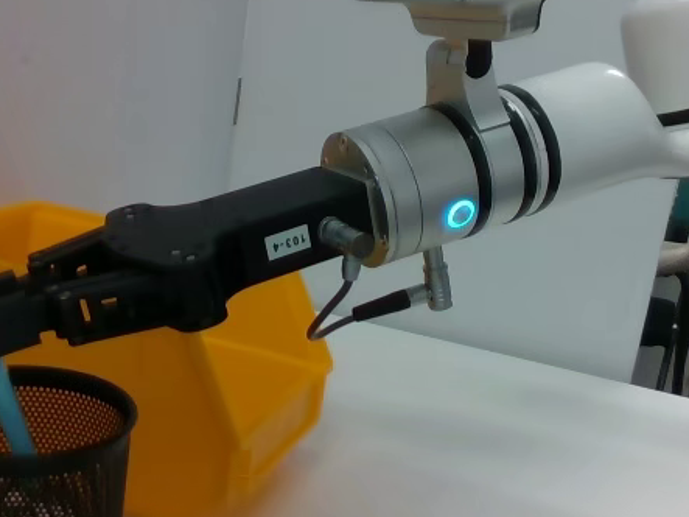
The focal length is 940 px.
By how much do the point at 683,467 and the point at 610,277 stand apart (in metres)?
0.207

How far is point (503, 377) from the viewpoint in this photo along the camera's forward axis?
782mm

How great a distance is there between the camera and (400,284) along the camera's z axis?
0.875 metres

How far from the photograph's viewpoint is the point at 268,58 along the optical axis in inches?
34.33

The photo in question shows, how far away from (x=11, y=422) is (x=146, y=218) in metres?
0.090

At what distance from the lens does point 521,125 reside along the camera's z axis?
0.392m

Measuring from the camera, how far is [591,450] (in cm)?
66.1

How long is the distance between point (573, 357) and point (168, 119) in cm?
40.6

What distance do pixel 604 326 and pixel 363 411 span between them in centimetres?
27.2

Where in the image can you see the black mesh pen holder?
(8, 516)

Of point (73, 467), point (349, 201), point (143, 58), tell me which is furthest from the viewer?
point (143, 58)

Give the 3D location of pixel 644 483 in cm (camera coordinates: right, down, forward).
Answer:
(19.5, 14.6, 62.2)

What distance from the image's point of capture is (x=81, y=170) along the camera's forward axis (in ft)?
2.185

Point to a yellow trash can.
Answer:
(226, 376)

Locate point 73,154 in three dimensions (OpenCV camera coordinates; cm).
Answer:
(-18.6, -7.1, 65.4)

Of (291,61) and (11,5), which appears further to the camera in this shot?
(291,61)

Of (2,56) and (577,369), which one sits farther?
(577,369)

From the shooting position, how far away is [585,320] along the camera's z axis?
2.734 ft

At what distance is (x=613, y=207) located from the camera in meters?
0.810
